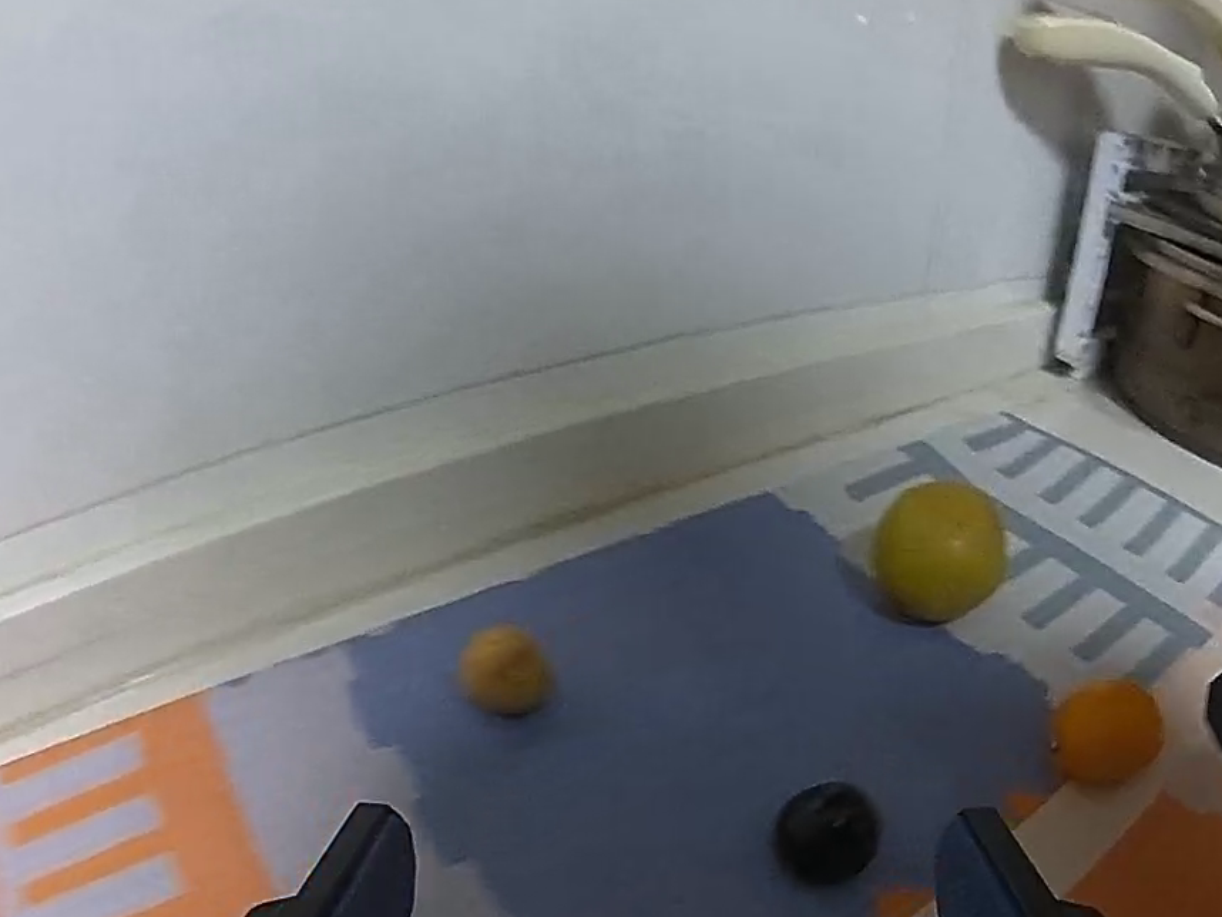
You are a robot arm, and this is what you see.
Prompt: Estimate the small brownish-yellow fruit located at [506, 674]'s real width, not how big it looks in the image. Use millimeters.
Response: about 26 millimeters

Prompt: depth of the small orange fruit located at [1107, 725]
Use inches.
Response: about 9.3 inches

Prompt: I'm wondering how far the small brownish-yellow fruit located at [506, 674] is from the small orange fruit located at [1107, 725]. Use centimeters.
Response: about 18.0 centimeters

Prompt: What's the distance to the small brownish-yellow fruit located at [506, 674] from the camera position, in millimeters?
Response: about 254 millimeters

